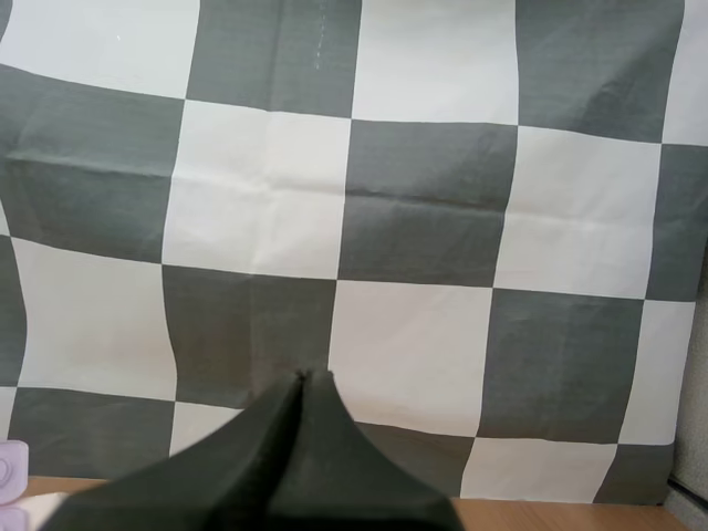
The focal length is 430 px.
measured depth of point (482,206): 0.409 metres.
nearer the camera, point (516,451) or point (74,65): Point (74,65).
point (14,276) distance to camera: 0.407 metres.
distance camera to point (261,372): 0.421 metres.
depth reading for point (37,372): 0.424 metres.
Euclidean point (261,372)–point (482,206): 0.268 metres.
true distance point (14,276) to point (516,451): 0.533 metres.
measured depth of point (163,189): 0.378 metres.
